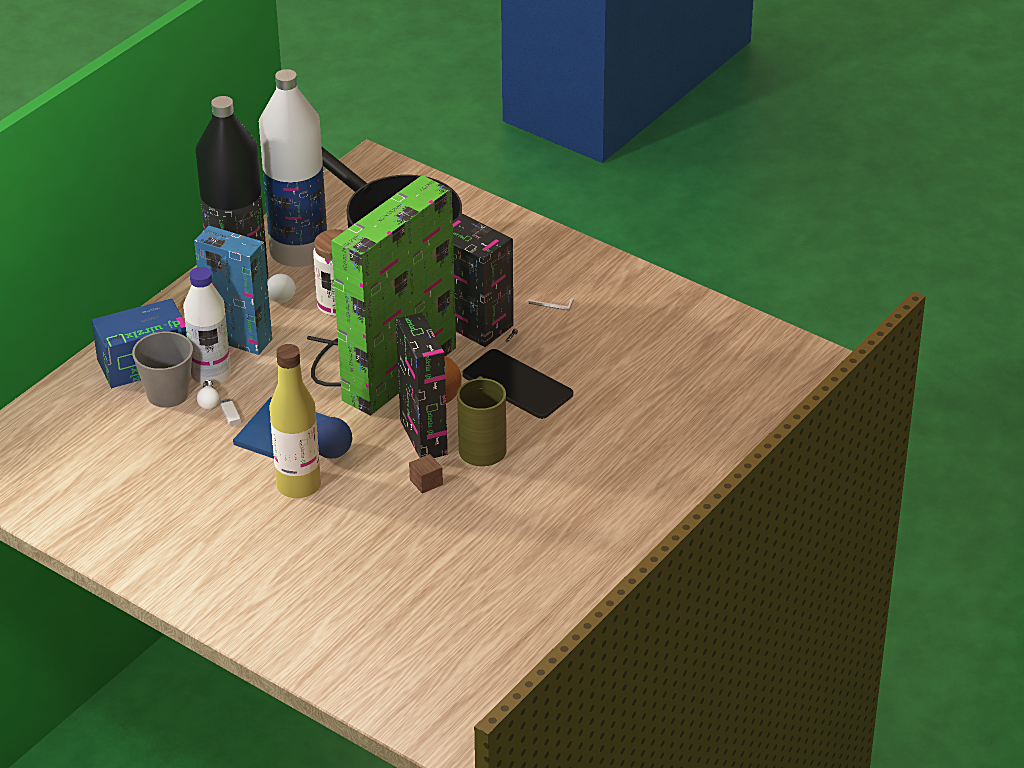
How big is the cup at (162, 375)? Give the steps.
Real size: about 10.6 cm
Edges: (162, 332), (162, 407)
Size in pixels = 407 - 332 = 75 px
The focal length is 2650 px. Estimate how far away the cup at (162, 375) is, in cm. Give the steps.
Distance from the camera = focal length * real size / size in pixels = 2650 * 10.6 / 75 = 374.5 cm
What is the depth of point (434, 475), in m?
3.545
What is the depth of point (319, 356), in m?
3.767
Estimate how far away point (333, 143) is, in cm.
573.5
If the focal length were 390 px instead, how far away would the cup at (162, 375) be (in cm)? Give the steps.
Distance from the camera = focal length * real size / size in pixels = 390 * 10.6 / 75 = 55.1 cm
